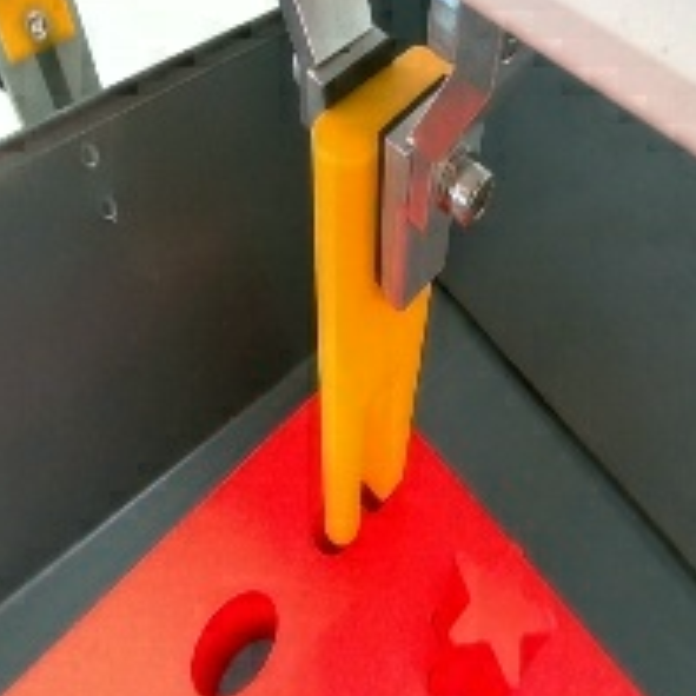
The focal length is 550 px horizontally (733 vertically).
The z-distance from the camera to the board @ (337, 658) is 21.9 cm.
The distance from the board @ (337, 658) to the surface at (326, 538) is 4.4 cm.
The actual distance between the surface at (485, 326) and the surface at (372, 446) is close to 16.9 cm.
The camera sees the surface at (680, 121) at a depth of 6.6 cm.
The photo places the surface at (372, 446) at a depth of 21.0 cm.
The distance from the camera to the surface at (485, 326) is 35.4 cm.
